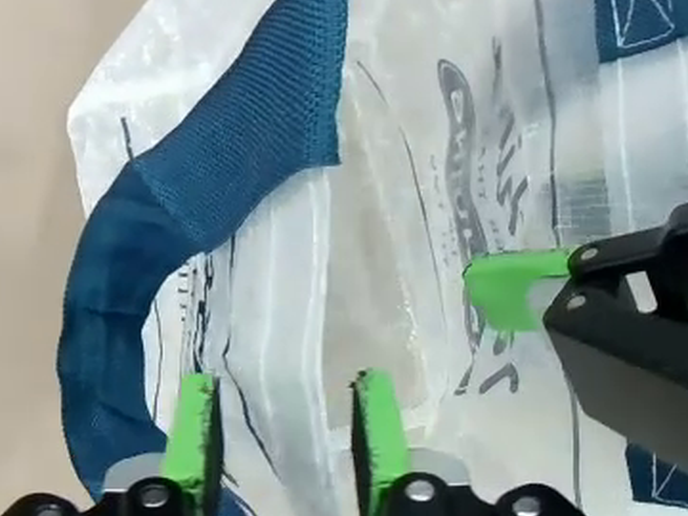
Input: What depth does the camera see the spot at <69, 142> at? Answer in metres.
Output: Roughly 0.356 metres.
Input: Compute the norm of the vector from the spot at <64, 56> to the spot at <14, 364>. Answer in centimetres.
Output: Roughly 17.4 centimetres.
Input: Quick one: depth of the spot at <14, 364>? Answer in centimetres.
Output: Roughly 35.1 centimetres.
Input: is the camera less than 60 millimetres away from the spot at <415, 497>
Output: No.
